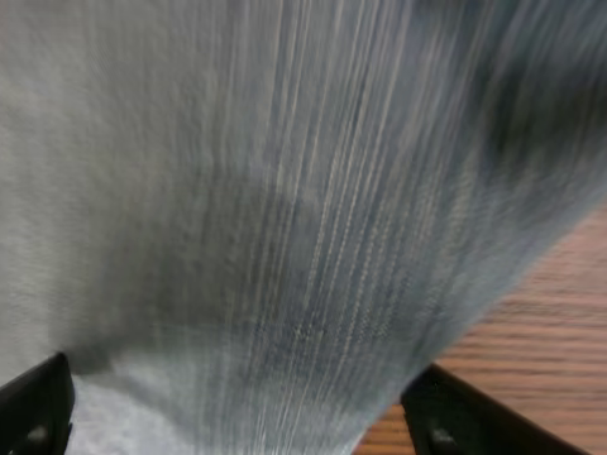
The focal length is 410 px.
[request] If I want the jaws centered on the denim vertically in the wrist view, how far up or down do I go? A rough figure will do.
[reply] In the wrist camera image, the vertical offset of the denim from the gripper's pointing line is 4cm up.
